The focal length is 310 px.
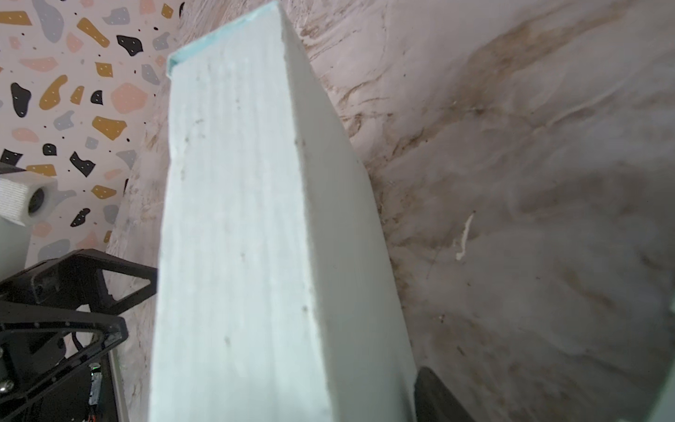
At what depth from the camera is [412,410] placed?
99 millimetres

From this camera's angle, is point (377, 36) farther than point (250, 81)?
Yes

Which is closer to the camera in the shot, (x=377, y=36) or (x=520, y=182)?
(x=520, y=182)

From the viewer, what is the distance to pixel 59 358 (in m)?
0.209

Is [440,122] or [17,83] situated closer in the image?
[440,122]

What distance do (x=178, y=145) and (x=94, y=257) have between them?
0.265 metres

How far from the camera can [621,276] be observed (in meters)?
0.099

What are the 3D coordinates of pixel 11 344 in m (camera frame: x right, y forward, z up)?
(-0.198, 0.179, -0.075)

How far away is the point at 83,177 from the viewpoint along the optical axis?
1.903 feet

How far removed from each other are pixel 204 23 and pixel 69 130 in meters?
0.342

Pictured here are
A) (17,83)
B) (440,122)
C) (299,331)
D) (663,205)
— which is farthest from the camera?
(17,83)

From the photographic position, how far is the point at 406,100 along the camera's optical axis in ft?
0.544

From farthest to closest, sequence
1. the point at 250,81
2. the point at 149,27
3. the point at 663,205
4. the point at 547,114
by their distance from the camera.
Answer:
1. the point at 149,27
2. the point at 547,114
3. the point at 663,205
4. the point at 250,81

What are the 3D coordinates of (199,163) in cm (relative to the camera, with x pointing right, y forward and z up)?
(-3.2, 7.1, 1.0)

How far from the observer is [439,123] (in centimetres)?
15.0

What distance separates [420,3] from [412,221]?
0.372 ft

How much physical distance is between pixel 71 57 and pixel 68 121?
0.343 feet

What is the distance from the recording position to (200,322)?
59mm

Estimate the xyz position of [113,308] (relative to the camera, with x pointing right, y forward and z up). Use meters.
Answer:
(-0.207, 0.279, -0.084)

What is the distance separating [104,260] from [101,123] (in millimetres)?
440

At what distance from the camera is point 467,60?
14.7cm

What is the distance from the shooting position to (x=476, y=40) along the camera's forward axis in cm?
14.6

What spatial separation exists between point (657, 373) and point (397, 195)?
0.099 meters
